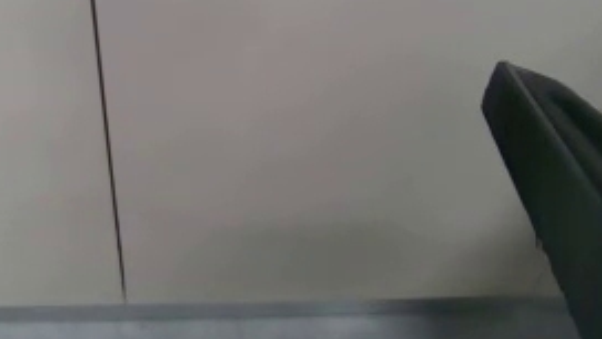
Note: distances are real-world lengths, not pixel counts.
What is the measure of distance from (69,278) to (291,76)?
294 mm

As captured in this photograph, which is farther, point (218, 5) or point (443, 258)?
point (443, 258)

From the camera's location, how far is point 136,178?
0.56 m

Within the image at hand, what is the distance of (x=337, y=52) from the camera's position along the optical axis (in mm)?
497

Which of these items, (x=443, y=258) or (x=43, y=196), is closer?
(x=43, y=196)

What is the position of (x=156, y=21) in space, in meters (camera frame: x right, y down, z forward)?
(-0.093, -0.095, 0.452)

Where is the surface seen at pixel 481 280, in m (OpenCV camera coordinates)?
(0.165, 0.103, 0.733)

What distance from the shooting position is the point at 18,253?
1.983 ft

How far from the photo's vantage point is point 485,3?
48.9 centimetres

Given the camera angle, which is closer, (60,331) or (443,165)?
(443,165)

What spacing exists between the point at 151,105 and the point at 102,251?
178mm

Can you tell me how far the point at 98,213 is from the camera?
58.1 centimetres

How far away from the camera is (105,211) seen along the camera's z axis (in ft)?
1.91

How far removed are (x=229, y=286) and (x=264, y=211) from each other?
0.365 ft

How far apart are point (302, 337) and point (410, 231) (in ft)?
0.75

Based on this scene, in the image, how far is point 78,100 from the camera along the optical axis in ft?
1.60

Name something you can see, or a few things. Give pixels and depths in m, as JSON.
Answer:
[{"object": "cupboard doors", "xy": [350, 45], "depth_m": 0.496}]

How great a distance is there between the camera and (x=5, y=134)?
50.0 cm
